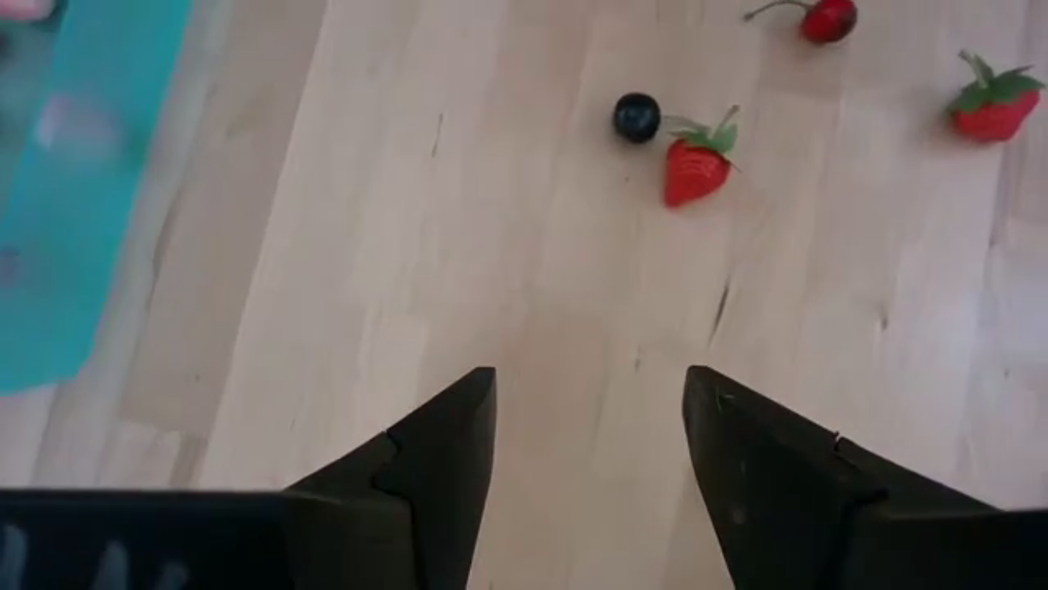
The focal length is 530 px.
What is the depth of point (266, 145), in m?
0.27
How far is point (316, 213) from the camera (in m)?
0.27
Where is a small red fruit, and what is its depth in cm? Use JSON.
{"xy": [994, 104], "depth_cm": 26.7}
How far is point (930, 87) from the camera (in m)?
0.29
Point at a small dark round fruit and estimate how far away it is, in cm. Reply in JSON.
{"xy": [639, 113], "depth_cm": 26.6}
